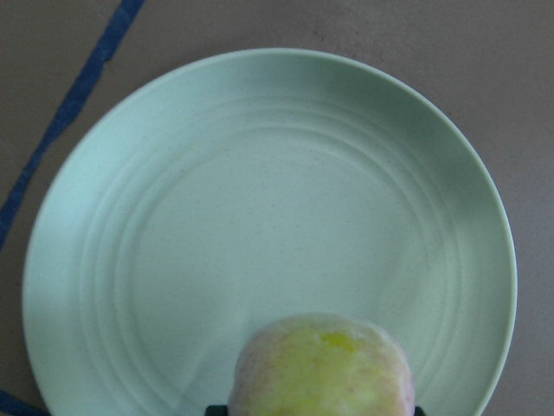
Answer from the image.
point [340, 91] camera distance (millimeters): 197
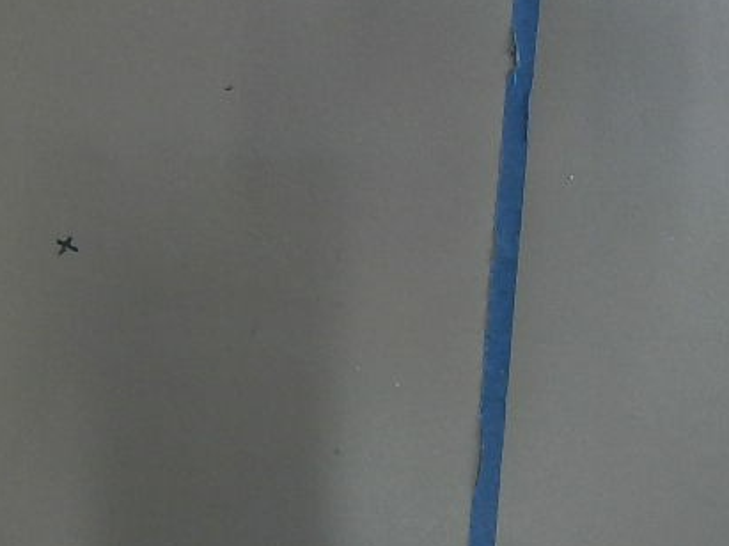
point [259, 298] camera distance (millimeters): 319
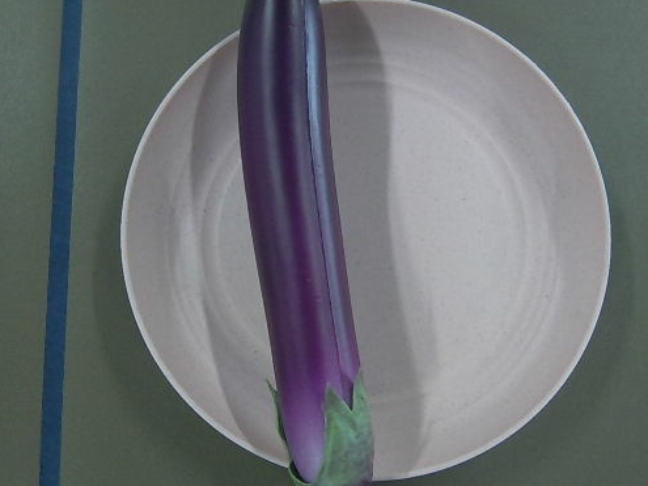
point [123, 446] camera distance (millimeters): 295
